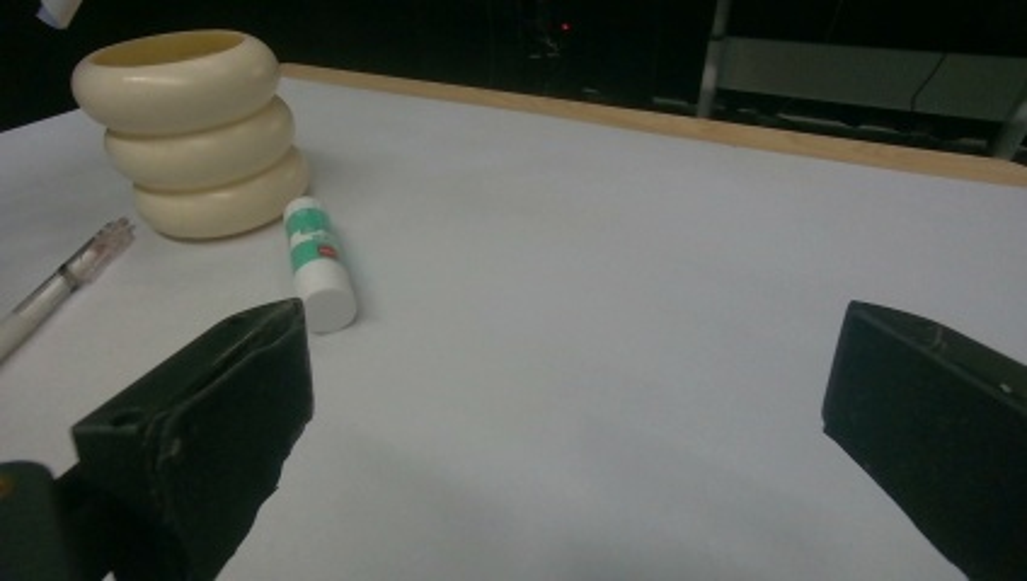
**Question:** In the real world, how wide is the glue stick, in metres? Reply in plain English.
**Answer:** Width-wise, the glue stick comes in at 0.022 meters.

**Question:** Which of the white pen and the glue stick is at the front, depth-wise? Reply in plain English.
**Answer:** Measured from the camera, the closer of the white pen and the glue stick is the glue stick.

